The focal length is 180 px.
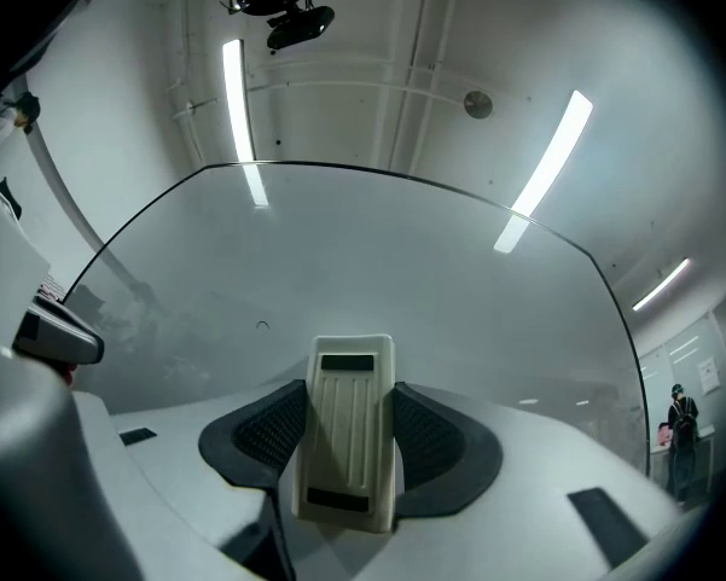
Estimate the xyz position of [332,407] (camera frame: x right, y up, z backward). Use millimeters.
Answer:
(-16, -65, -90)

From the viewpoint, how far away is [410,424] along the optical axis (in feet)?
0.251

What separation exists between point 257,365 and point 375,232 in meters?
0.201

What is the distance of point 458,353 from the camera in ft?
0.487

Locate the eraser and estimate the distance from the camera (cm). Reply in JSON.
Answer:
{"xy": [349, 429], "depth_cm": 8.5}

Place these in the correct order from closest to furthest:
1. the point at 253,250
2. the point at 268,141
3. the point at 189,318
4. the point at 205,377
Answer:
the point at 205,377, the point at 189,318, the point at 253,250, the point at 268,141

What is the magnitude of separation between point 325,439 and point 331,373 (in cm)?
3.8

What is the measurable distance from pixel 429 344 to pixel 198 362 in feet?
0.666

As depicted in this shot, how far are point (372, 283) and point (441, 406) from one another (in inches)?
5.22

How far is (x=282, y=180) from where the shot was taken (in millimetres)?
316

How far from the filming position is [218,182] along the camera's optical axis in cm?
31.6

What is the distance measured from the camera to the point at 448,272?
0.204m

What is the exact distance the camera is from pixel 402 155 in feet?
5.162

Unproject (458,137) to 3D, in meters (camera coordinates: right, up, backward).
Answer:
(1.012, 1.596, -1.442)

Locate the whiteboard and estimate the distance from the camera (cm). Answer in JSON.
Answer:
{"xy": [370, 259], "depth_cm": 20.4}

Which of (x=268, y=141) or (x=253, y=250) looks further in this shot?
(x=268, y=141)

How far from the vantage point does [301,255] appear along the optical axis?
19.8 cm

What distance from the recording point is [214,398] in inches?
4.14

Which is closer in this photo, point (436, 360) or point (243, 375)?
point (243, 375)
